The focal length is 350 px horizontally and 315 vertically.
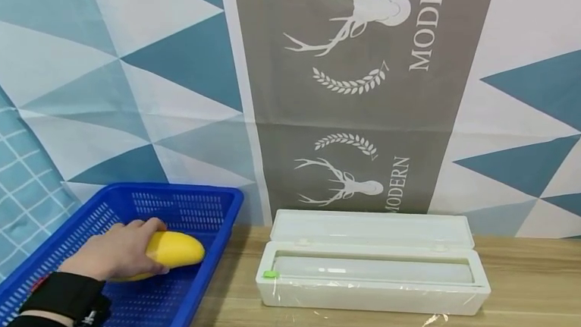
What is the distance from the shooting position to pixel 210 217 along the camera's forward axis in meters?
0.696

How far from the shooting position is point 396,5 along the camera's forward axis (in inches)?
16.82

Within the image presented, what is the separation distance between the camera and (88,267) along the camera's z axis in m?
0.433

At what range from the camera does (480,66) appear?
1.470ft

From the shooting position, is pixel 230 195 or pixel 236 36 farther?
pixel 230 195

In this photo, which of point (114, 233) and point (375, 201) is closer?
point (114, 233)

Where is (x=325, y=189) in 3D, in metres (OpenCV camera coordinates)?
(0.064, 0.052, 0.625)

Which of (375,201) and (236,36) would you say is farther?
(375,201)

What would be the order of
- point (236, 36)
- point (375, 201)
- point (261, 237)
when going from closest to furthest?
point (236, 36) < point (375, 201) < point (261, 237)

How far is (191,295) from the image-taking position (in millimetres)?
459

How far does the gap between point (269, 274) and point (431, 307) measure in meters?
0.245

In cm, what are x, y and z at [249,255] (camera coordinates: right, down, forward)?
(-7.5, 19.0, 65.3)

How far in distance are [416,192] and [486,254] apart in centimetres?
20.8

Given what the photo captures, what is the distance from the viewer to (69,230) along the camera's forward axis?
60.0 centimetres

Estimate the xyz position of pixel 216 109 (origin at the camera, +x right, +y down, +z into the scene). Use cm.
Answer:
(-10.9, -8.9, 56.9)

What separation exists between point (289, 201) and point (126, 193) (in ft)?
1.009

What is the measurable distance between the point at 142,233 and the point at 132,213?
0.701 feet

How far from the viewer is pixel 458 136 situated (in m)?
0.515

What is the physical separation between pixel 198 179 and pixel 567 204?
661mm

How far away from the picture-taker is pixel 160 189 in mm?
692

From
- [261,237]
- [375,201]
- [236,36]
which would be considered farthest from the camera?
[261,237]

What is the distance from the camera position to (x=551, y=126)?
47.0 centimetres

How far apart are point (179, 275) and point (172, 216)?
148 mm
